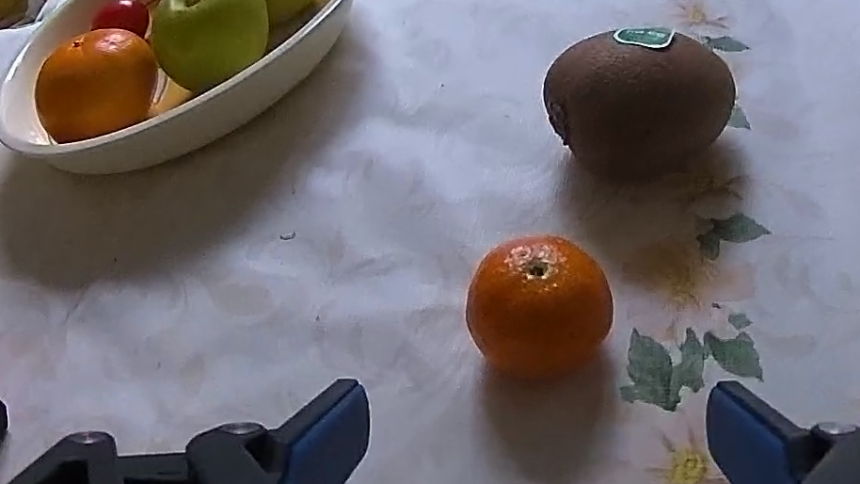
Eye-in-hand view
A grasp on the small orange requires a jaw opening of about 37mm.
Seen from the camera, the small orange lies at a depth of 168mm.
